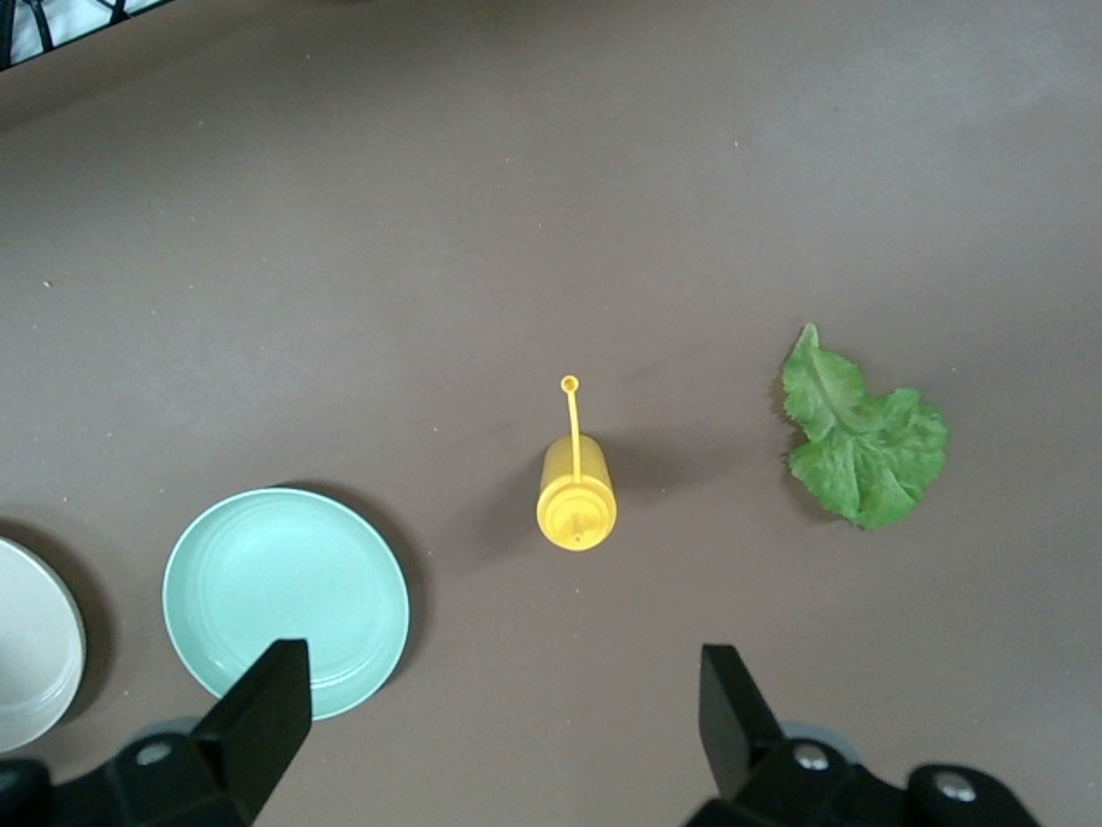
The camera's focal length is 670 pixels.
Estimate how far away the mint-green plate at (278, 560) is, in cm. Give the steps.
True size ≈ 19.7 cm
Opposite edges: (168, 572), (407, 627)
Size in the image = sqrt((407 - 168)^2 + (627 - 572)^2) = 245 px
Distance = focal length * true size / size in the image = 670 * 19.7 / 245 = 53.9 cm
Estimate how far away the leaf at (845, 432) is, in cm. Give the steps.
True size ≈ 13.9 cm
Opposite edges: (785, 394), (927, 486)
Size in the image = sqrt((927 - 785)^2 + (486 - 394)^2) = 169 px
Distance = focal length * true size / size in the image = 670 * 13.9 / 169 = 55.1 cm
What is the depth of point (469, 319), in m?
0.522
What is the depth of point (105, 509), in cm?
54.9
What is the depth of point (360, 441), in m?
0.538
